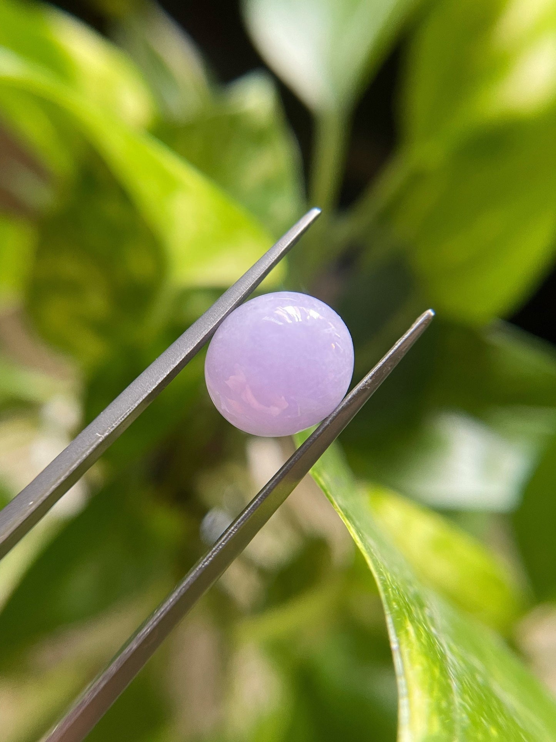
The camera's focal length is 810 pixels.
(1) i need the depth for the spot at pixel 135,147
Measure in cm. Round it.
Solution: 7 cm
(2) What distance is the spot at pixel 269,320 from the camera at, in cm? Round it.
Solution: 6 cm
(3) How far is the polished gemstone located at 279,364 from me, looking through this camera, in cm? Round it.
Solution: 5 cm
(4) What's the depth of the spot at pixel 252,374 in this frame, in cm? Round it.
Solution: 5 cm
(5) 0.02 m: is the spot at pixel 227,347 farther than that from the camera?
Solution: yes
